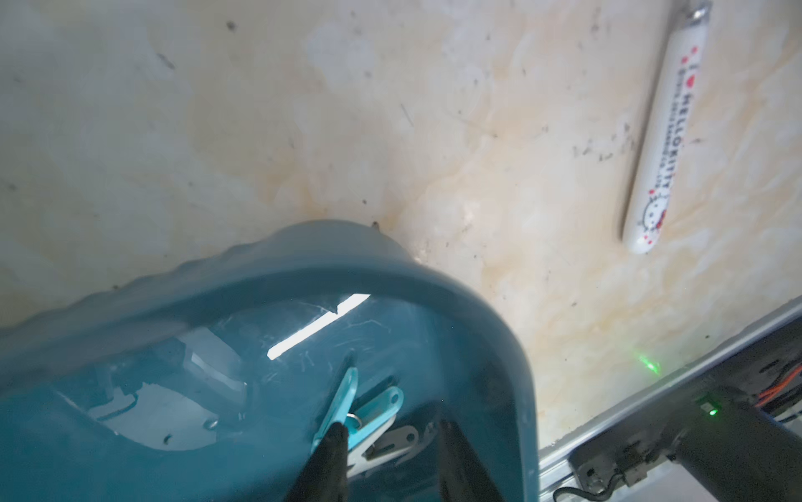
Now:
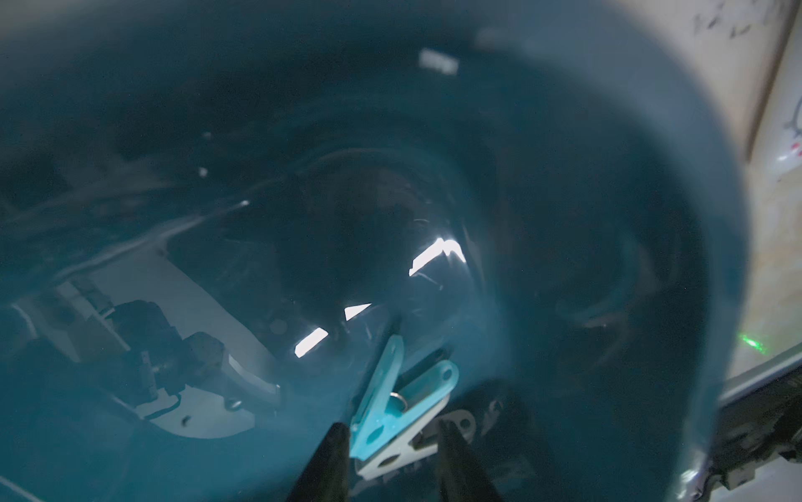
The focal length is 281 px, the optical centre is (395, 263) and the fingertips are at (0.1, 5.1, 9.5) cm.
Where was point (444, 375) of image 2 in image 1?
[392, 398]
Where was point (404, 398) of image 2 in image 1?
[358, 418]
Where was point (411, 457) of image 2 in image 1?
[364, 466]
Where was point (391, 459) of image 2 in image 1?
[348, 468]
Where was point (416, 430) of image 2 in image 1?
[369, 443]
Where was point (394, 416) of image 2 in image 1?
[351, 432]
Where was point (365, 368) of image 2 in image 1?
[327, 393]
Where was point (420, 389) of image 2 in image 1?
[371, 410]
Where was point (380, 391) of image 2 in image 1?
[339, 412]
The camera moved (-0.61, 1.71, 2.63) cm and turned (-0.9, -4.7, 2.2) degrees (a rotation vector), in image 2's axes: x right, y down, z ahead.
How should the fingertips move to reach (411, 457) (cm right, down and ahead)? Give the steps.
Same point in image 1: (364, 466)
Lens distortion: small, but non-square pixels can throw off triangulation
Depth ~ 12.4 cm
Right of the camera ~ 0.7 cm
Down from the camera ~ 8.0 cm
From the fingertips = (right, down, depth) - fingertips = (0.7, 8.0, 12.4) - (0.1, 5.1, 9.5) = (0.6, 2.9, 2.9) cm
If I closed now, would that point be between the fingertips? no
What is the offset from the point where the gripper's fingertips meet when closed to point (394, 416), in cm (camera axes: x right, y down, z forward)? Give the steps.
Same point in image 1: (351, 432)
Lens distortion: small, but non-square pixels can throw off triangulation
Depth ~ 11.2 cm
Right of the camera ~ 0.0 cm
Down from the camera ~ 5.7 cm
From the fingertips = (right, down, depth) - fingertips = (0.0, 5.7, 11.2) - (0.1, 5.1, 9.5) = (-0.1, 0.6, 1.7) cm
If I closed now, would that point be between the fingertips? maybe
